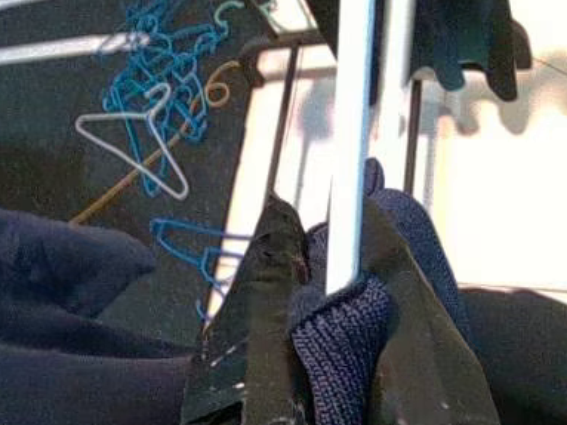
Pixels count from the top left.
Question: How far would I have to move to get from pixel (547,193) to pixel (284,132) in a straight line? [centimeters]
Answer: about 43.7 cm

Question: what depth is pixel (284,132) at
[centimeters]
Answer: about 106.9 cm

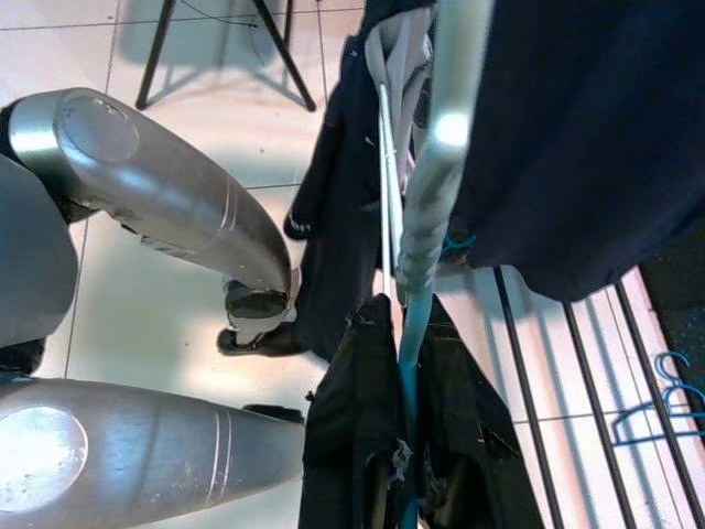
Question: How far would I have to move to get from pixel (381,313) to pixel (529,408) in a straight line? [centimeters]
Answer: about 81.4 cm

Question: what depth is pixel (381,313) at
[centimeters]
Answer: about 8.3 cm

